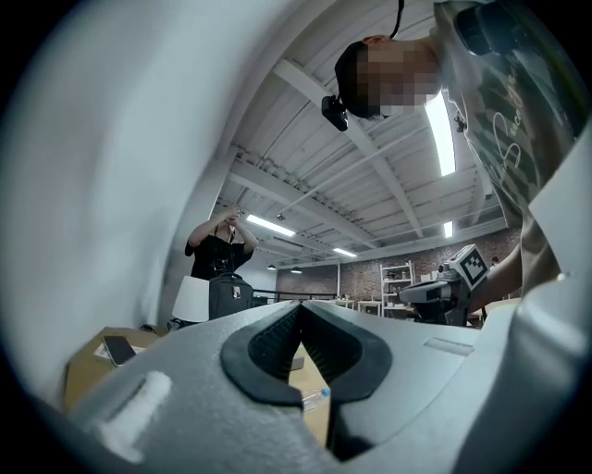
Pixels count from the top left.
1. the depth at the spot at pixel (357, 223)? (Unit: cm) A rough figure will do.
About 380 cm.
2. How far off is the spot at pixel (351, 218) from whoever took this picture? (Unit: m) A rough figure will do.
About 3.57 m.
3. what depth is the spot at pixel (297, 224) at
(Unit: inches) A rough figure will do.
About 167 in.
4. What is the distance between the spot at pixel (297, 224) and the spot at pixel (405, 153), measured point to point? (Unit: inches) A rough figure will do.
About 127 in.
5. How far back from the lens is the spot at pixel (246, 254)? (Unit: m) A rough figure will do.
About 1.09 m.
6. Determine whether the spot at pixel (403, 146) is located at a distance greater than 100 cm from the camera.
Yes.
